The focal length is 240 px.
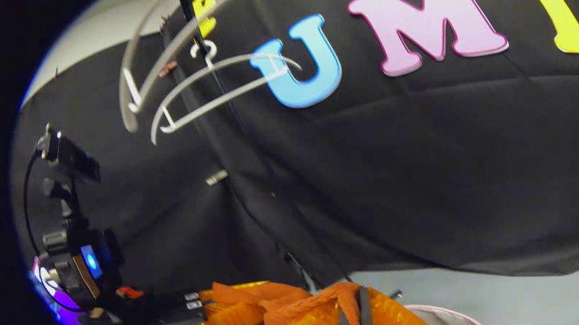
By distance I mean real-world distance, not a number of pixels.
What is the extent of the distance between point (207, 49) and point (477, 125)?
70.0cm

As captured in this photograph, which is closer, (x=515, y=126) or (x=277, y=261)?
(x=515, y=126)

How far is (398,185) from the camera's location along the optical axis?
28.33 inches

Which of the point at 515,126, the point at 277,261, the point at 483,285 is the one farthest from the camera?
the point at 277,261

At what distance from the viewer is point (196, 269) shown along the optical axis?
96.2cm

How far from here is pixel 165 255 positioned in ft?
2.87

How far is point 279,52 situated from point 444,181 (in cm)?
71.4

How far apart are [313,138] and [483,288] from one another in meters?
1.13

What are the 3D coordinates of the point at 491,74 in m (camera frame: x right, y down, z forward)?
(0.460, -0.272, 0.364)

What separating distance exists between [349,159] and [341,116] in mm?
179

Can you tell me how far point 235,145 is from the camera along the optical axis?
38.80 inches

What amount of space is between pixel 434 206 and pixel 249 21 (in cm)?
101.3

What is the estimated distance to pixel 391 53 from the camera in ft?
1.65

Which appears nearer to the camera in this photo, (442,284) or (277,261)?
(442,284)

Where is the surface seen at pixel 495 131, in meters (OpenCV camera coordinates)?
(0.529, -0.114, 0.430)

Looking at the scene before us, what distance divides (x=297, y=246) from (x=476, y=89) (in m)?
1.09

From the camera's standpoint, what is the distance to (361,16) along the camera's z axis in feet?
1.60

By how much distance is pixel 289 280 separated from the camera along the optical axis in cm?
129.1

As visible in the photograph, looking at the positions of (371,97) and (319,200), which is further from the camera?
(319,200)

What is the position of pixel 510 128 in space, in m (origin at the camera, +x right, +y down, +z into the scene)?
(0.559, -0.125, 0.394)

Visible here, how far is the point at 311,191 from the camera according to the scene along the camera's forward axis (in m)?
0.94

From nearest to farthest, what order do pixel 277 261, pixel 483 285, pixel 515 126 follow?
pixel 515 126 → pixel 483 285 → pixel 277 261

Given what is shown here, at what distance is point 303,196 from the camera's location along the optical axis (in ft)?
3.17
